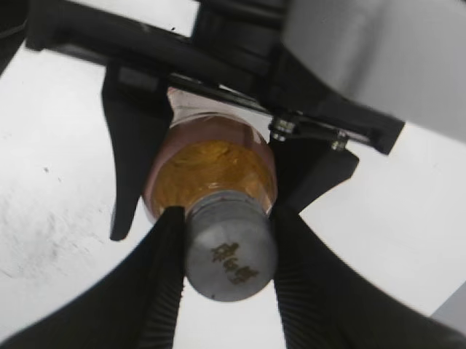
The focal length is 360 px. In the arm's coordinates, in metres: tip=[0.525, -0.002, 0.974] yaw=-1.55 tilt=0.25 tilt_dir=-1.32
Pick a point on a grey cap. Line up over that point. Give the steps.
Grey cap: pixel (229, 254)
Spot straight below the gripper: (231, 235)
Offset right in the picture ≈ -0.006 m
Offset up in the picture ≈ 0.007 m (measured in the arm's xy plane; from this camera angle, the point appears below the landing spot)
Picture right, in the arm's axes = (cos(yaw), sin(yaw)) = (cos(-1.55), sin(-1.55)) = (0.021, -1.000)
Picture up, in the arm's axes = (-sin(yaw), cos(yaw)) = (1.000, 0.021)
Move = offset right × picture right + offset up × picture up = -0.006 × (0.021, -1.000) + 0.007 × (1.000, 0.021) = (0.007, 0.006) m
Goal = tip + move = (0.525, -0.002) + (0.007, 0.006) = (0.532, 0.004) m
Distance to move = √(0.007² + 0.006²) = 0.009 m
Lined up before the move (within 0.02 m)? 0.009 < 0.02, so yes
